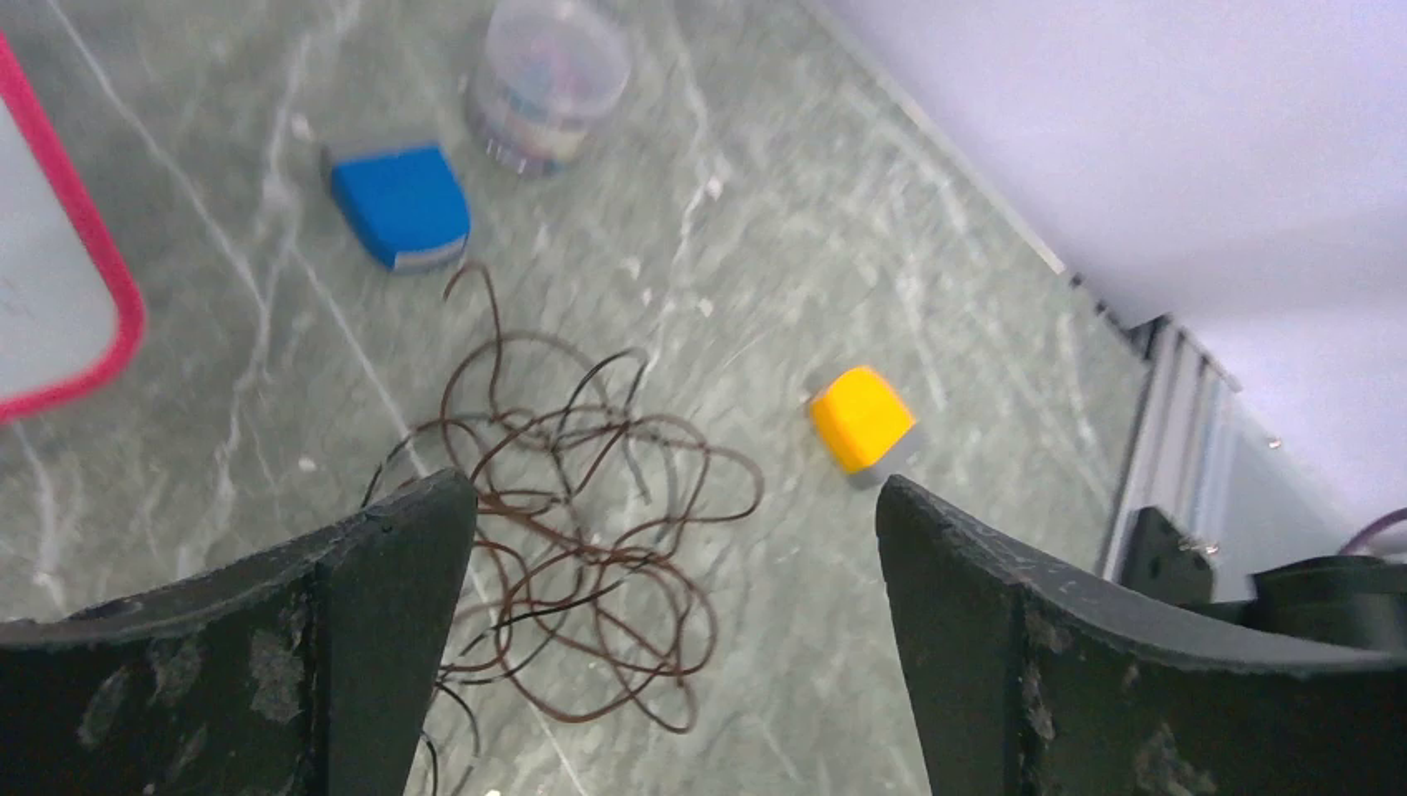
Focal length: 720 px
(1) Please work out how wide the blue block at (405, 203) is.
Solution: 4.6 centimeters
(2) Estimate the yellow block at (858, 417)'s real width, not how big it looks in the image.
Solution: 4.5 centimeters
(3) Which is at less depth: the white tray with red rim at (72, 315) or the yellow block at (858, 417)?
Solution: the white tray with red rim
